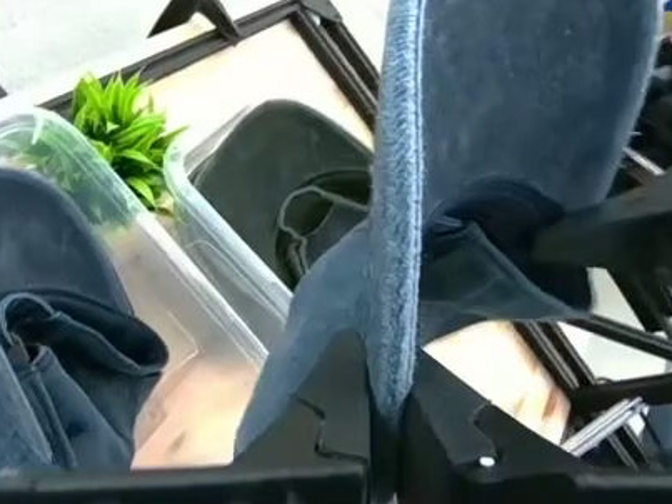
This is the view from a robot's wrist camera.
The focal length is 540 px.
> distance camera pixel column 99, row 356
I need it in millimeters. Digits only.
350
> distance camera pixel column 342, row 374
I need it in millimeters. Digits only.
84
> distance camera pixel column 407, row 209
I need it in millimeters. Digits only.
82
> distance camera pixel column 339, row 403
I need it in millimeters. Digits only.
74
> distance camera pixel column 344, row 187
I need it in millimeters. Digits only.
477
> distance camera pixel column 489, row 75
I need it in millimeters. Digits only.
153
